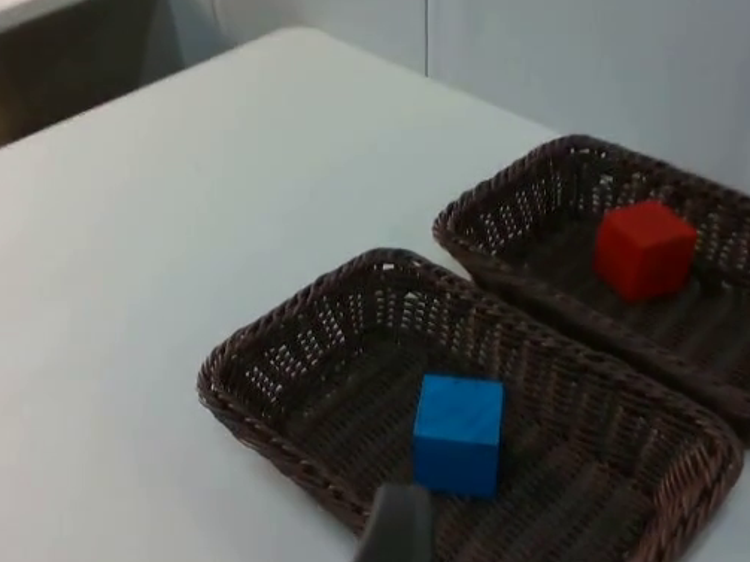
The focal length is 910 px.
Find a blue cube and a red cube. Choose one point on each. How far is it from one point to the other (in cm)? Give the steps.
Blue cube: pixel (458, 410), depth ≈ 53.2 cm
Red cube: pixel (643, 242), depth ≈ 63.4 cm
Offset in the image plane ≈ 17.3 cm
Depth offset = 63.4 - 53.2 = 10.2 cm
Total distance = √(offset in the image plane² + depth offset²) = √(17.3² + 10.2²) = 20.1 cm
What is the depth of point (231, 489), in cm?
57.5
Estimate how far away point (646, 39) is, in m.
0.763
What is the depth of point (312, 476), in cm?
50.2
